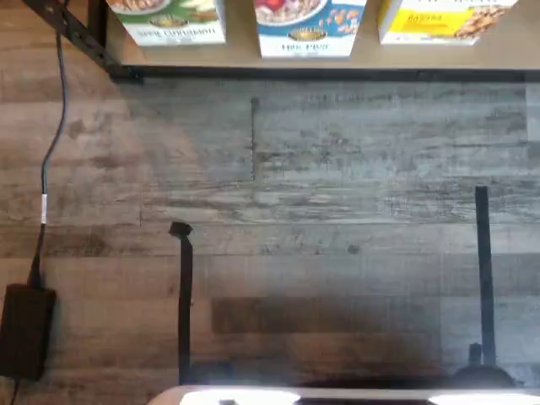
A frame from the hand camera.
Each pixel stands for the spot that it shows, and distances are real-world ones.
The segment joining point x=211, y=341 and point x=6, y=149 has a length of 44 cm.
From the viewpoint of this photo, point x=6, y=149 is 81 cm away.
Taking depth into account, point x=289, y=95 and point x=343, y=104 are 9 cm apart.
